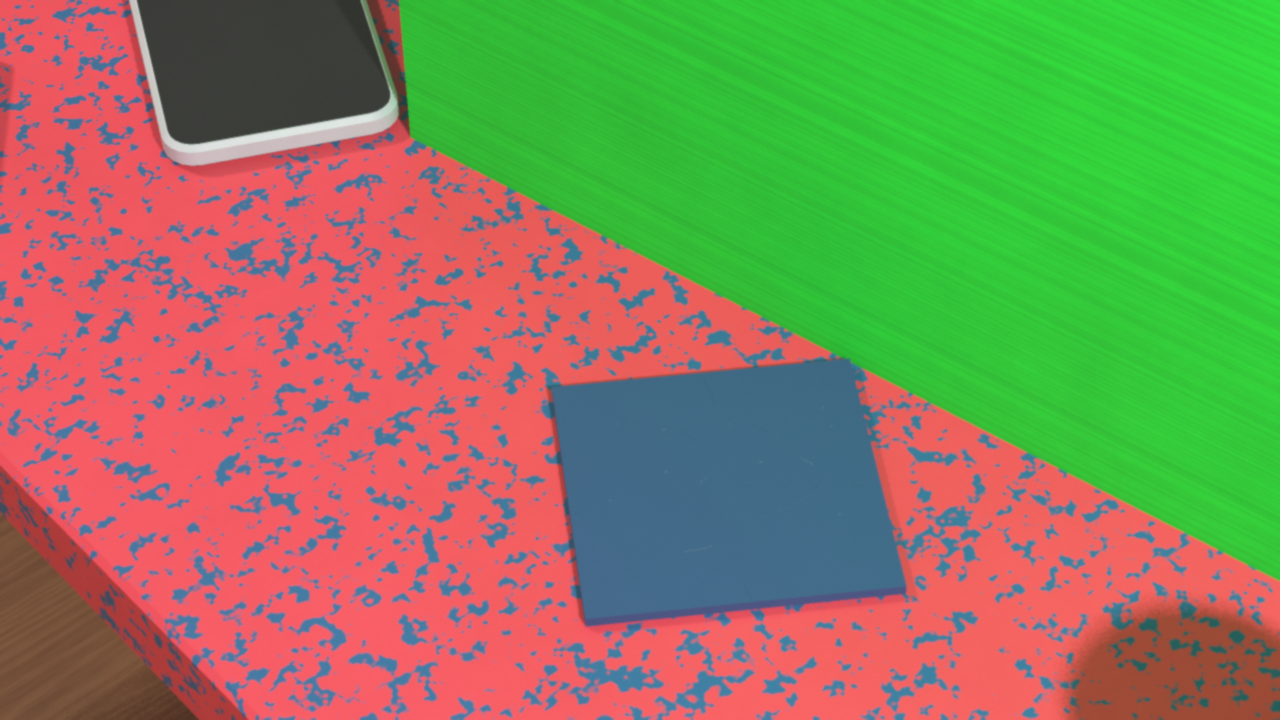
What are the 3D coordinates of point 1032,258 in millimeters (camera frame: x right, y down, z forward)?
(99, -26, 721)

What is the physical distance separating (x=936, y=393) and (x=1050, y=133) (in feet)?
0.356

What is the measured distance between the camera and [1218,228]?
2.214 ft

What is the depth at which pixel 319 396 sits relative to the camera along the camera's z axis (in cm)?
78.4

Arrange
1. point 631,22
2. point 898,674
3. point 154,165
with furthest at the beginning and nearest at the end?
point 154,165, point 631,22, point 898,674

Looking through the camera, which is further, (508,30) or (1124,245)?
(508,30)

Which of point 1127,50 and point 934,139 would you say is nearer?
point 1127,50

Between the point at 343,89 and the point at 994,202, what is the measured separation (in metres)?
0.235

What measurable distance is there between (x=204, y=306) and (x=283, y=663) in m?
0.134

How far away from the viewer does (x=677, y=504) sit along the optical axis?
29.57 inches

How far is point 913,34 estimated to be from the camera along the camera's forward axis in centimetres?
70.0

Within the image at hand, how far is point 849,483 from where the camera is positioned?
75.6cm

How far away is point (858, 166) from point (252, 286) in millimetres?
185

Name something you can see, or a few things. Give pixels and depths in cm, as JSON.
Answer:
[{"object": "tile", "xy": [723, 493], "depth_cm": 75.4}]

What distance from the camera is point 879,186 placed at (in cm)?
74.1

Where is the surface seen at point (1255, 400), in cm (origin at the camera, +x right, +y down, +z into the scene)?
(15.1, 1.0, 70.1)

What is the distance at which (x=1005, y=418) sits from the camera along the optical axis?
0.765 m

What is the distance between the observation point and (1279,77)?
0.636 metres
